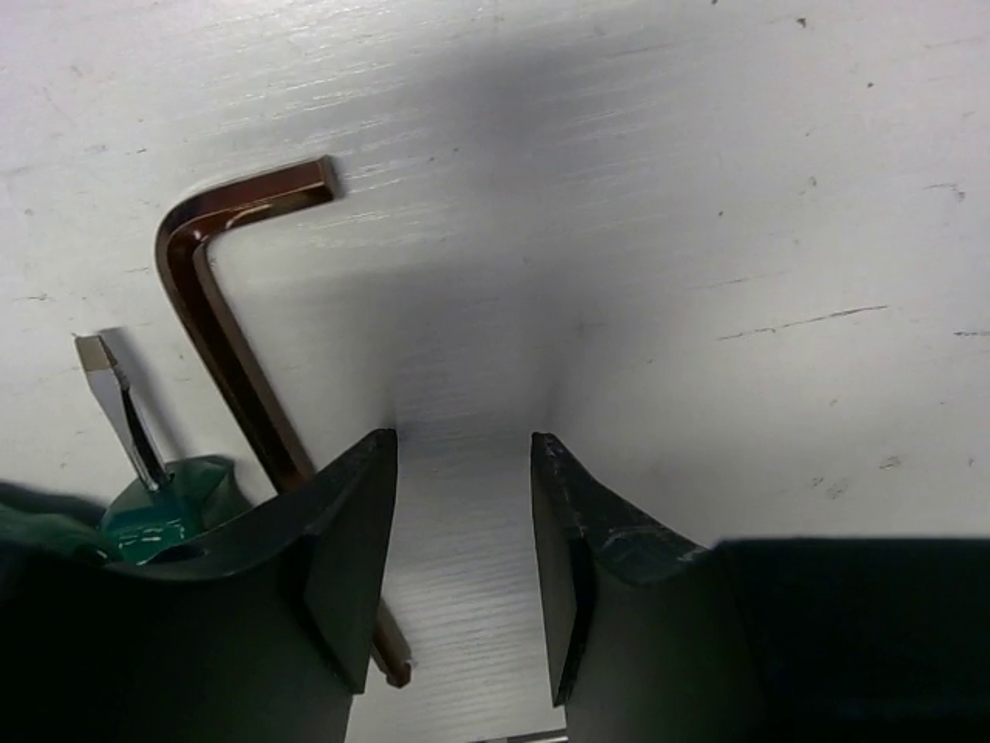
> Which way is the screwdriver seen at 163,503 from the gripper, left or right?
left
> If I wanted my jaws lined up with the hex key seen at 231,341, how far would I slide sideways (m)?
0.049 m to the left
> how far do the fingers have to go forward to get to the hex key seen at 231,341
(Unit: m)
0.007 m
